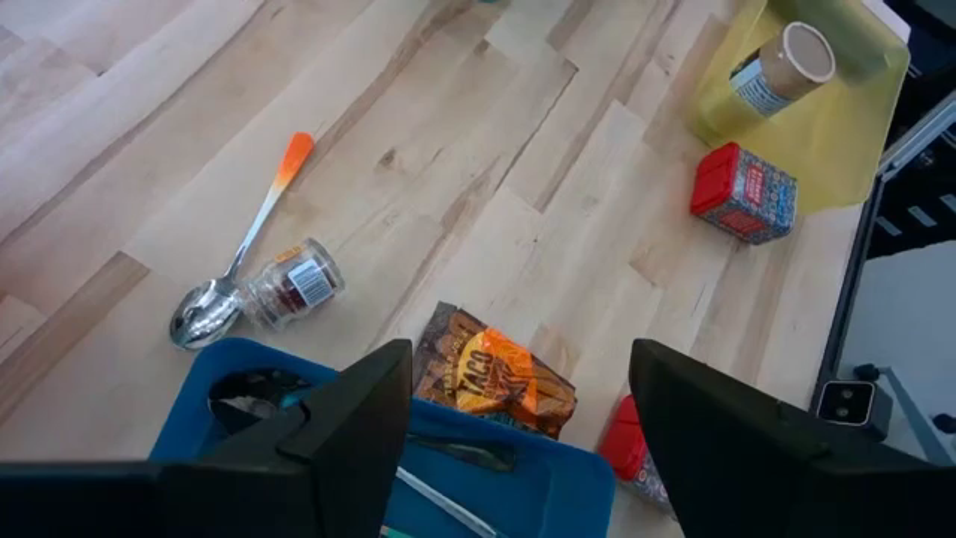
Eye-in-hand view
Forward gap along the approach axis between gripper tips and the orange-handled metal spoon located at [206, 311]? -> 6.5 inches
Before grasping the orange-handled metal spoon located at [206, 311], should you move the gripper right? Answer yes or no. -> No
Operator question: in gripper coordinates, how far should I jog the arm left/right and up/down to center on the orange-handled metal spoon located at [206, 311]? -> Left: 6.9 inches and down: 2.5 inches
